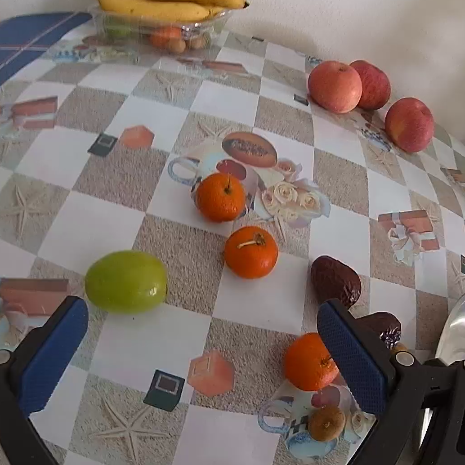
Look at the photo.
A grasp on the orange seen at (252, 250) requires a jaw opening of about 36 millimetres.
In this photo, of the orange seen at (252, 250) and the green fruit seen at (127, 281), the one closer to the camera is the green fruit.
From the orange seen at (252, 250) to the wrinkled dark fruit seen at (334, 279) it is 64 millimetres.
